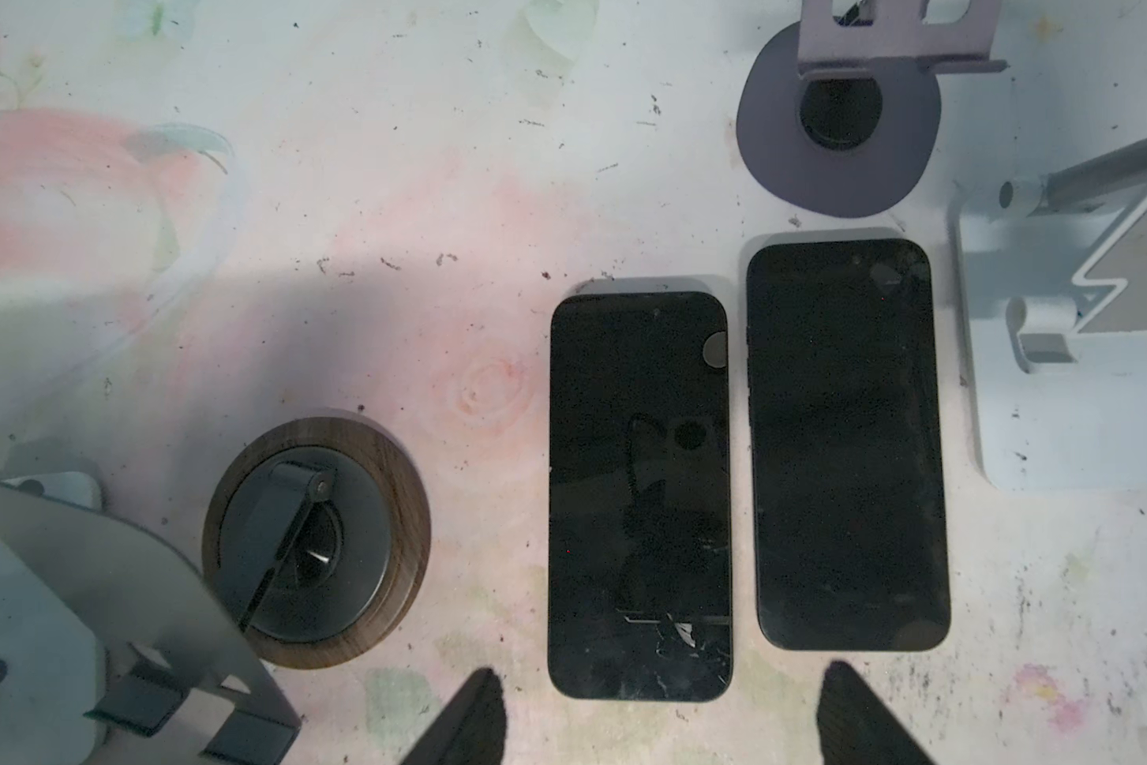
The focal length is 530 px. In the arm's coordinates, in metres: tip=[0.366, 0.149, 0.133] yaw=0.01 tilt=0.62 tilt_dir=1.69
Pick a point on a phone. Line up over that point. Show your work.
Phone: at (638, 575)
Going straight down, the gripper lands at: (672, 569)
Gap right in the picture: about -0.014 m
Gap up in the picture: about -0.003 m
Picture right, in the arm's axes = (cos(yaw), sin(yaw)) = (cos(0.01), sin(0.01)) = (1.000, 0.010)
Picture up, in the arm's axes = (-sin(yaw), cos(yaw)) = (-0.010, 1.000)
Move = gap right * picture right + gap up * picture up = -0.014 * (1.000, 0.010) + (-0.003) * (-0.010, 1.000) = (-0.014, -0.003) m
New position = tip + move = (0.366, 0.149) + (-0.014, -0.003) = (0.352, 0.146) m
Distance to move = sqrt((-0.014)^2 + (-0.003)^2) = 0.014 m
Lined up already (within 0.02 m)? 0.014 < 0.02, so yes
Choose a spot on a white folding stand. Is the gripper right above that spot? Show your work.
White folding stand: at (1107, 253)
Going straight down, the gripper lands at: (672, 569)
Gap right in the picture: about 0.120 m
Gap up in the picture: about 0.091 m
Picture right, in the arm's axes = (cos(yaw), sin(yaw)) = (cos(0.01), sin(0.01)) = (1.000, 0.010)
Picture up, in the arm's axes = (-sin(yaw), cos(yaw)) = (-0.010, 1.000)
Move = gap right * picture right + gap up * picture up = 0.120 * (1.000, 0.010) + 0.091 * (-0.010, 1.000) = (0.119, 0.092) m
New position = tip + move = (0.366, 0.149) + (0.119, 0.092) = (0.485, 0.241) m
Distance to move = sqrt(0.119^2 + 0.092^2) = 0.150 m
Lined up (within 0.02 m)? 0.150 >= 0.02, so no
